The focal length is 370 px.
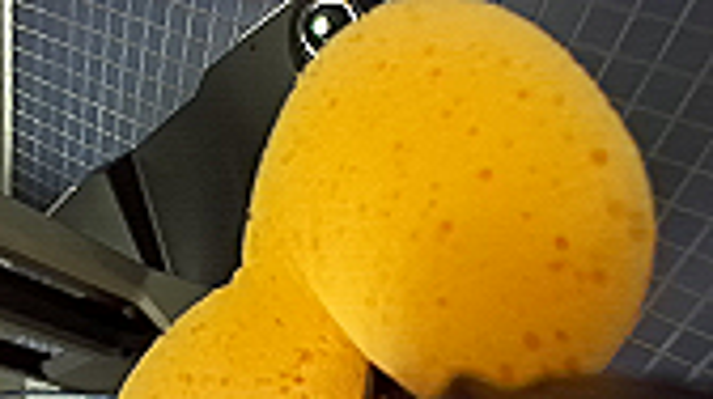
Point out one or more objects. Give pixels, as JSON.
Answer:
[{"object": "sponge", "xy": [456, 201]}]

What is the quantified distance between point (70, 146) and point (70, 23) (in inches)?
11.13

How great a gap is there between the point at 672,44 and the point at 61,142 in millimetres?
1203

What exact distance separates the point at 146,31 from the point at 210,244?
0.539 m

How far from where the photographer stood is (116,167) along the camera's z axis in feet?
1.641

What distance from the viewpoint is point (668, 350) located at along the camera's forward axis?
21.33 inches

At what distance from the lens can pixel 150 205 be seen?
1.649ft

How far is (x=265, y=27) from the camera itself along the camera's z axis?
35.6 centimetres

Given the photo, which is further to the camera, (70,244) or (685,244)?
(685,244)

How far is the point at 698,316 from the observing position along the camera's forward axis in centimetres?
51.8

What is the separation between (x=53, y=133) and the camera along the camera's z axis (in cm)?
91.5

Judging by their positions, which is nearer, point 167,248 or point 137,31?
point 167,248

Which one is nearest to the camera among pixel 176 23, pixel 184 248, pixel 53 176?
pixel 184 248

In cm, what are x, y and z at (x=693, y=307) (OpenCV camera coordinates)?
(48.9, 14.8, 51.7)

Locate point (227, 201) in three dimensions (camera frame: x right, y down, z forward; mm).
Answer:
(-139, -1, 433)

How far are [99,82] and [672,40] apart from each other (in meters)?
1.022

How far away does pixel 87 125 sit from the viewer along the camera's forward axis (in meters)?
0.866

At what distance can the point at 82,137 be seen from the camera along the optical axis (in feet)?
2.892
